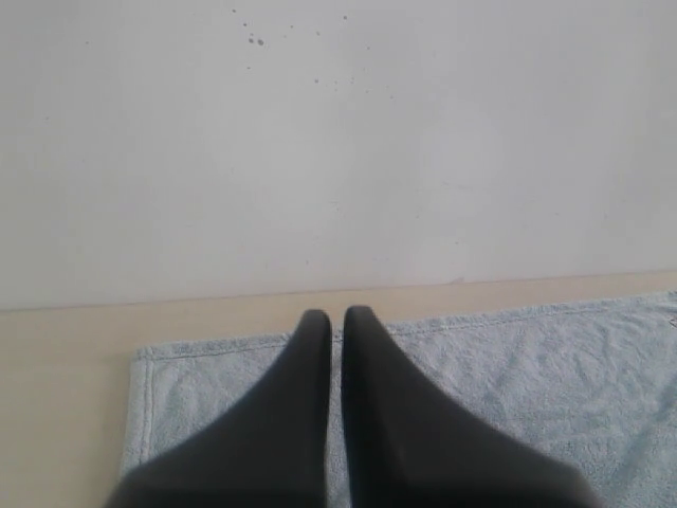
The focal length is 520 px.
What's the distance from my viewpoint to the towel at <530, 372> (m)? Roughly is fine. 0.59 metres from the camera.
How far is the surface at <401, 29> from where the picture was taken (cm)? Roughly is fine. 58 centimetres, roughly.
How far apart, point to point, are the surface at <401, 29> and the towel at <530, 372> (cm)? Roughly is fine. About 41 centimetres, straight-line.
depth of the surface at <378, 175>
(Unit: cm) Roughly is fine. Around 65 centimetres.
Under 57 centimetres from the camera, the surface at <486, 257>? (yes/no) No.
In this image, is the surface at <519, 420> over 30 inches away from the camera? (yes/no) No.
